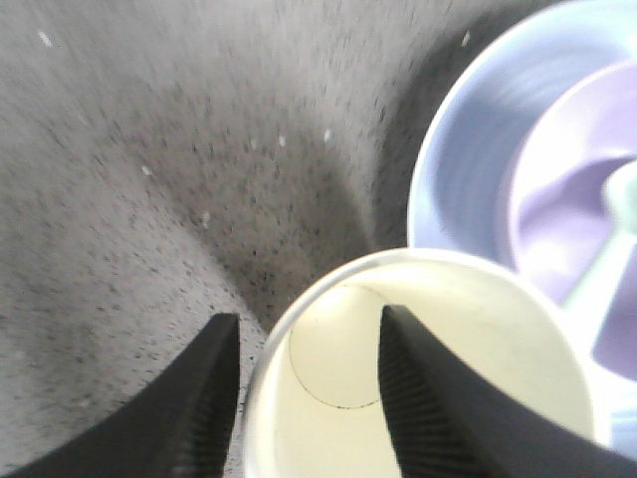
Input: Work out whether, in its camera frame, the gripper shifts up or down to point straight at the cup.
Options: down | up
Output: down
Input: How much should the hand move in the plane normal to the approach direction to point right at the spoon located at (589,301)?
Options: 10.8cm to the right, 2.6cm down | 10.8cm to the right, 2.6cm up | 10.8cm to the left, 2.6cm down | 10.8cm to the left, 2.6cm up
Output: 10.8cm to the right, 2.6cm down
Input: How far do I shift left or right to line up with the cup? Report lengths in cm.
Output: 0.3cm to the right.
